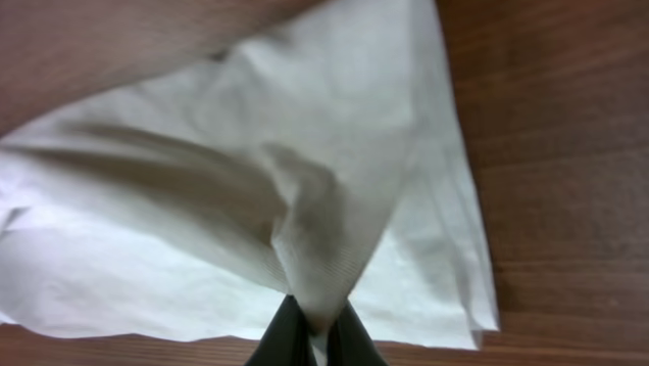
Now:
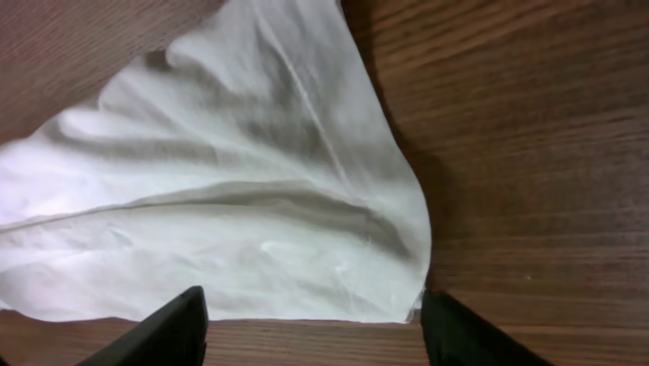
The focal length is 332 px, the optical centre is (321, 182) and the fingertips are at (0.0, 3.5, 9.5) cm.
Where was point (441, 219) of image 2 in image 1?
[524, 241]
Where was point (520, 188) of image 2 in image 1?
[617, 212]
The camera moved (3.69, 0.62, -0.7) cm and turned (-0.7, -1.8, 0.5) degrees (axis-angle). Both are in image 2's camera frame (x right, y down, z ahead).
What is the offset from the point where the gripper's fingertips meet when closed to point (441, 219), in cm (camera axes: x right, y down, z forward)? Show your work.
Same point in image 1: (524, 241)
Lens distortion: small
Corrected for the turn = (524, 241) rotated by (0.7, 1.8, -0.5) degrees = (539, 236)
Disparity in x = 539 - 441 = 98 px
Pixels from centre = 539 - 321 = 218 px
Depth = (focal length * move right - pixels from centre * move ahead) / disparity = (332 * 3.69 - 218 * (-0.7)) / 98 = (1225.08 - (-152.6)) / 98 = 1377.68 / 98 = 14.1 cm
Right of the camera = (x - centre x) * depth / focal length = (441 - 321) * 14.1 / 332 = 5.1 cm
Down from the camera = (y - centre y) * depth / focal length = (219 - 182) * 14.1 / 332 = 1.6 cm
Offset = (right, down, depth) - fingertips = (5.1, 1.6, 14.1) - (0.0, 3.5, 9.5) = (5.1, -1.9, 4.6) cm
If I closed now, would that point be between the fingertips? no
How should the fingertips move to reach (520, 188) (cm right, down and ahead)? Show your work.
Same point in image 1: (617, 212)
Lens distortion: small
Corrected for the turn = (617, 212) rotated by (0.7, 1.8, -0.5) degrees = (636, 206)
Disparity in x = 636 - 520 = 116 px
Pixels from centre = 636 - 321 = 315 px
Depth = (focal length * move right - pixels from centre * move ahead) / disparity = (332 * 3.69 - 315 * (-0.7)) / 116 = (1225.08 - (-220.5)) / 116 = 1445.58 / 116 = 12.5 cm
Right of the camera = (x - centre x) * depth / focal length = (520 - 321) * 12.5 / 332 = 7.5 cm
Down from the camera = (y - centre y) * depth / focal length = (188 - 182) * 12.5 / 332 = 0.2 cm
Offset = (right, down, depth) - fingertips = (7.5, 0.2, 12.5) - (0.0, 3.5, 9.5) = (7.5, -3.3, 3.0) cm
If I closed now, would that point be between the fingertips? no
